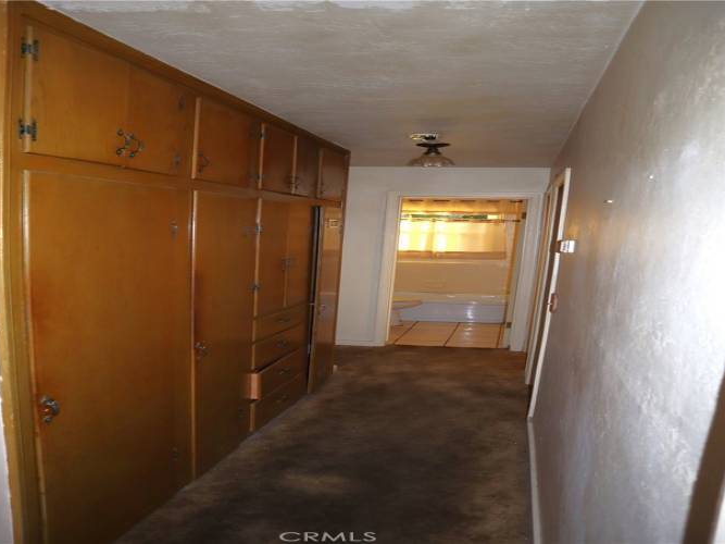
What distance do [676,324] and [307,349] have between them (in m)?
3.67

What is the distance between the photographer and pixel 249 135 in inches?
115

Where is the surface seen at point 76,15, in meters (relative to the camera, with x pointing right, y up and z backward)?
(-1.07, 0.96, -1.67)

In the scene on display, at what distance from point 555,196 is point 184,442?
354 cm

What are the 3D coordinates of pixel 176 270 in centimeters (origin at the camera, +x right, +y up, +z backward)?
(-100, 1, -241)

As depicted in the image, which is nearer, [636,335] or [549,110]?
[636,335]

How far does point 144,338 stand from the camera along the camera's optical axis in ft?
7.37

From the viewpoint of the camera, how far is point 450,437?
3.56m

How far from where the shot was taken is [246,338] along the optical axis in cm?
313

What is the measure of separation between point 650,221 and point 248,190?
2.38 metres

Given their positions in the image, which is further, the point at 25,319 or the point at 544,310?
the point at 544,310

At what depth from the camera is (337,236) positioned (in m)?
4.67

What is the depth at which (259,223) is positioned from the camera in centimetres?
313

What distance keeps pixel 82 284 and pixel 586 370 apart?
1988 millimetres

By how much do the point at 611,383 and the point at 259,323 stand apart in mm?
2464

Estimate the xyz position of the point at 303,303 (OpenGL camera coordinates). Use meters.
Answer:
(-0.53, -0.28, -4.12)

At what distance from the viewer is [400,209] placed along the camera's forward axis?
6044 mm

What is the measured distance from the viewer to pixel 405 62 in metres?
2.07

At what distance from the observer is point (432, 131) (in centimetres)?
357

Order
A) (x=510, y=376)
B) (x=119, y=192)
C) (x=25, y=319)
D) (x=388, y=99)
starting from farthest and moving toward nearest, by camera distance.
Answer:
(x=510, y=376) → (x=388, y=99) → (x=119, y=192) → (x=25, y=319)

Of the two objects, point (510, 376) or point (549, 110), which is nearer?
point (549, 110)

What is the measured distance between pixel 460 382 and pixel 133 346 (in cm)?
354

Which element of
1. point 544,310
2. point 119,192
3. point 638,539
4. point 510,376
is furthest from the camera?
point 510,376
